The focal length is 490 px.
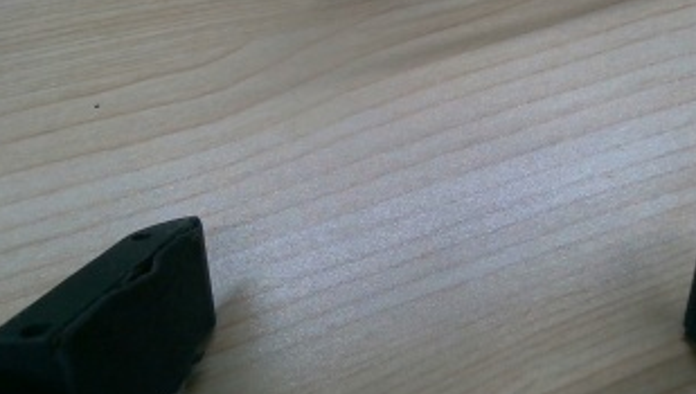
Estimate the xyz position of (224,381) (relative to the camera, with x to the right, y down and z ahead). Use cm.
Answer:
(-2.3, 3.5, 9.5)

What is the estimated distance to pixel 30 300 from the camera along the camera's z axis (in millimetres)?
105

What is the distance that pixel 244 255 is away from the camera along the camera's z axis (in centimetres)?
10.6

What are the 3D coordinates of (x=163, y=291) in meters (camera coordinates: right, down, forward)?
(-0.026, 0.014, 0.074)

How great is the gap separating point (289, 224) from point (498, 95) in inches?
2.37

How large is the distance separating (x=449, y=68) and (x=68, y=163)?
0.310 ft

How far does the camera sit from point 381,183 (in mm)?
111

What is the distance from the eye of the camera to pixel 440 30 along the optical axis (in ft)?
0.43

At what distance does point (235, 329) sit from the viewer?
0.325 feet

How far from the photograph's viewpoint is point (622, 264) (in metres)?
0.10

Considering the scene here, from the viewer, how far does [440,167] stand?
0.11 metres

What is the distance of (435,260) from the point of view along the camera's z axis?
3.99 inches

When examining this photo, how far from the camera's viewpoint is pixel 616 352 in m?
0.09

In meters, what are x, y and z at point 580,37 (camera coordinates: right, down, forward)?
(0.062, -0.043, 0.126)

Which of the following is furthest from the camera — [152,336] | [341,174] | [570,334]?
[341,174]

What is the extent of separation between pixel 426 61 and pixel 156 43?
0.237 ft

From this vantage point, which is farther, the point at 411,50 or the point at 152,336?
the point at 411,50

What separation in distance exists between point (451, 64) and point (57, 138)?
9.8cm

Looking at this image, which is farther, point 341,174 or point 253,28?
point 253,28

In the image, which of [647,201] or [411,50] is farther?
[411,50]

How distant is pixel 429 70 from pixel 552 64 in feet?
0.11

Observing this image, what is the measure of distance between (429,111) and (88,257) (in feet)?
0.27

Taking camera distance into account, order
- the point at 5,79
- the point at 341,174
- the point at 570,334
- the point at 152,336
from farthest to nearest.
the point at 5,79 → the point at 341,174 → the point at 570,334 → the point at 152,336
